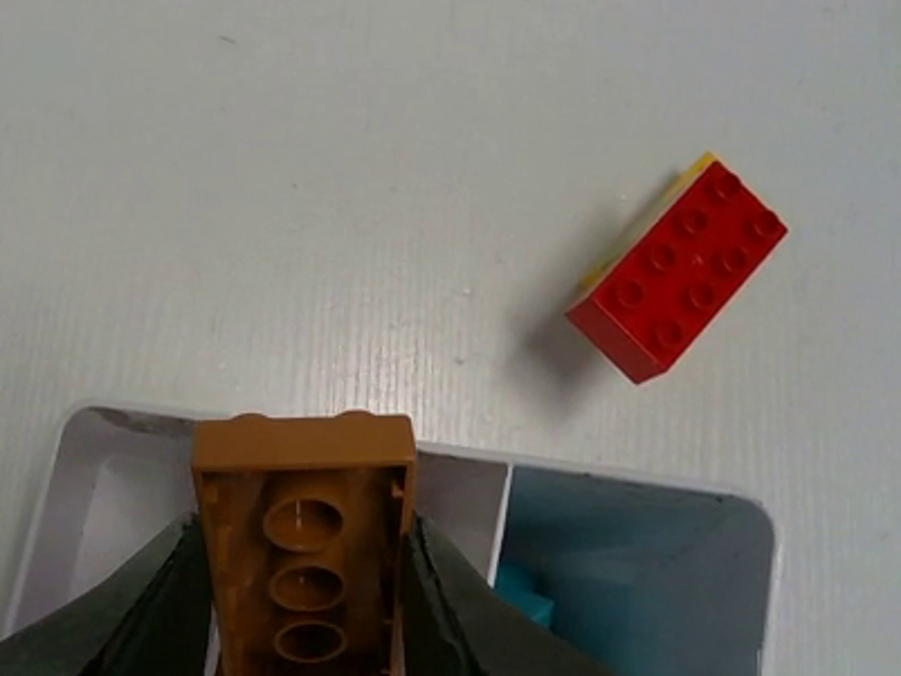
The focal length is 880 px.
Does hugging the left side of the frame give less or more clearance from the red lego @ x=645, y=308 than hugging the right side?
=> more
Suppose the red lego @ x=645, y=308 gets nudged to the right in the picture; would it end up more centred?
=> no
